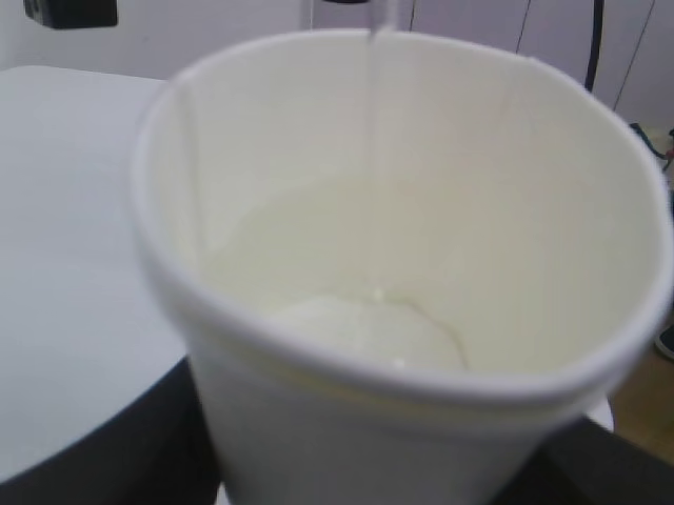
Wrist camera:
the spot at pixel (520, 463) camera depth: 0.076 m
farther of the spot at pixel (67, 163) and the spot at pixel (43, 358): The spot at pixel (67, 163)
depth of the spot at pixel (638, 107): 1.815 m
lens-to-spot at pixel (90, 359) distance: 0.257 m
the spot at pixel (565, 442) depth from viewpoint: 0.075 m
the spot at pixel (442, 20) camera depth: 1.659 m
